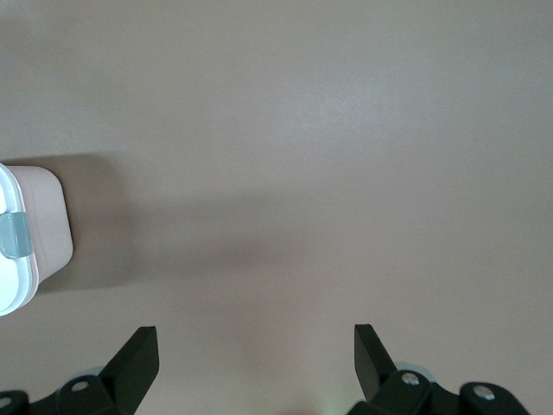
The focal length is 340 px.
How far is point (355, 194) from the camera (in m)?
0.606
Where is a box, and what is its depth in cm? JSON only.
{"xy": [24, 237], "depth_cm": 48.7}
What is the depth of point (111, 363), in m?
0.118
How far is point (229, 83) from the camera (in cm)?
57.9
